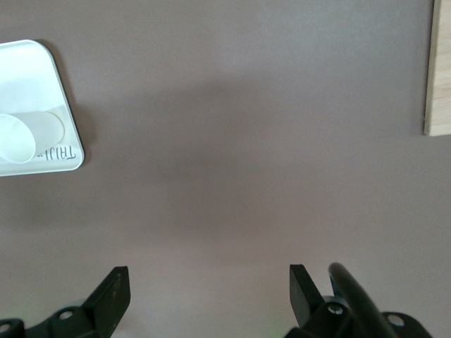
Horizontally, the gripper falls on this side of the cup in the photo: right
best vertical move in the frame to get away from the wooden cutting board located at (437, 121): down
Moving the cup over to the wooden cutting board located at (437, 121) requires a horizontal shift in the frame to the right.
